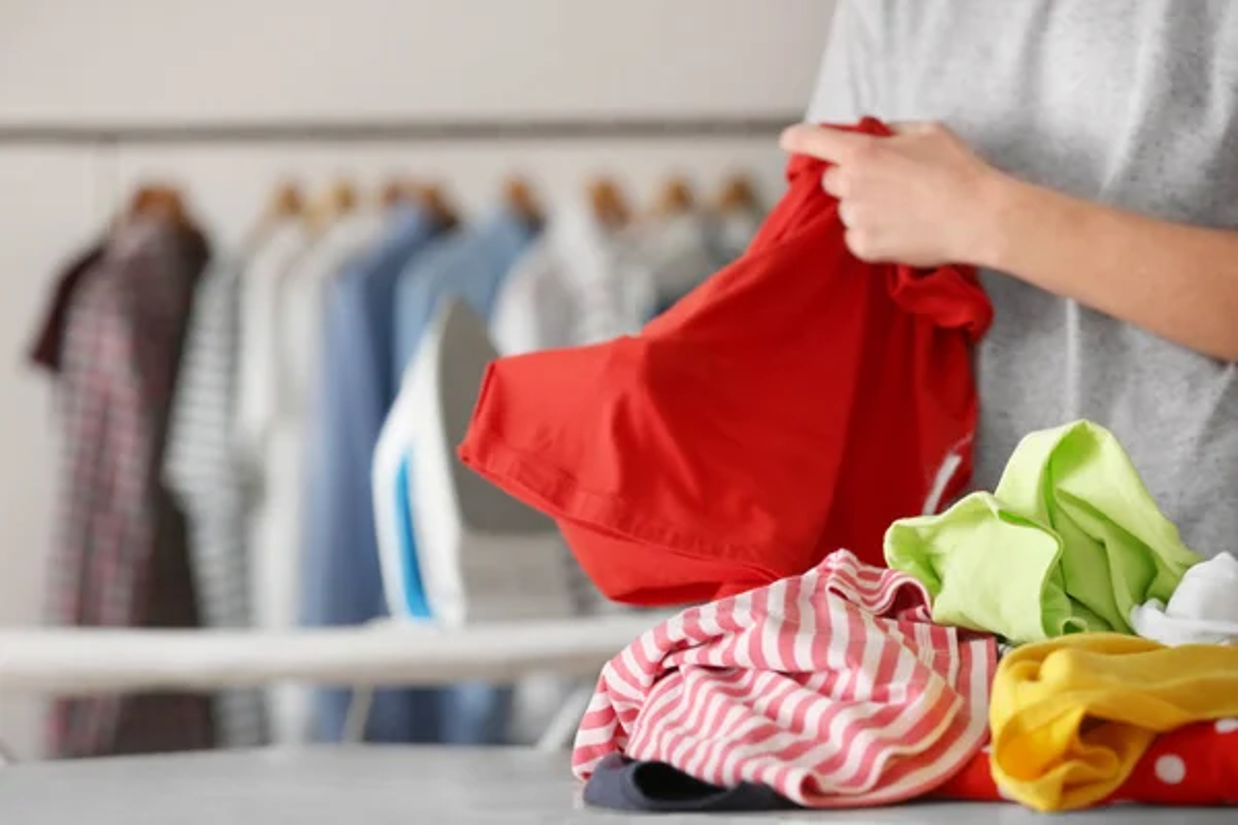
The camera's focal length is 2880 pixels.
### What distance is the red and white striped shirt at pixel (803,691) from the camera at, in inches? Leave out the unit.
61.0

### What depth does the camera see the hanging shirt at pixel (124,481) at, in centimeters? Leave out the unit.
334.8

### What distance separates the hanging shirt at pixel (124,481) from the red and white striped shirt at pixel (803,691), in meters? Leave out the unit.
1.921

